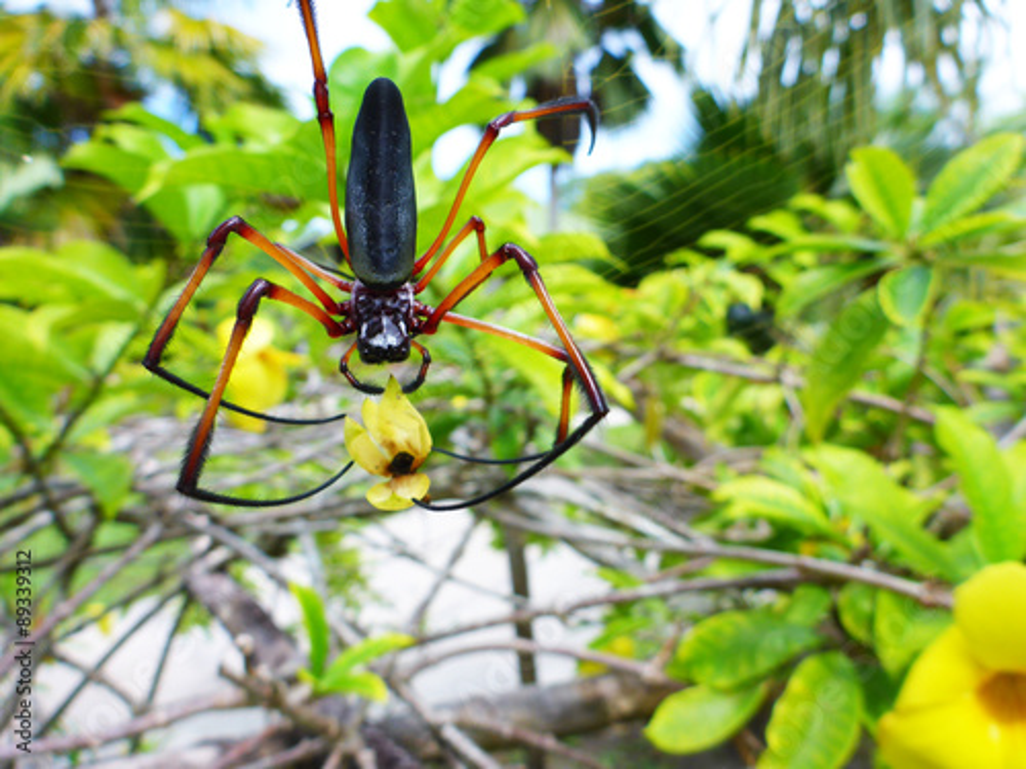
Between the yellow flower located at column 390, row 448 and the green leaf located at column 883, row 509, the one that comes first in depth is the yellow flower.
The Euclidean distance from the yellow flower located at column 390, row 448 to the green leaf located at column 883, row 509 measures twenty-seven centimetres.
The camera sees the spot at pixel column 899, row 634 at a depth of thirty-three centimetres.
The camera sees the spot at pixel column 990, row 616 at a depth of twenty-two centimetres.
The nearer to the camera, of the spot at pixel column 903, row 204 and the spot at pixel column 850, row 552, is the spot at pixel column 903, row 204.
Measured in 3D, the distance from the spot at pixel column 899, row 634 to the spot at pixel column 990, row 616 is twelve centimetres.
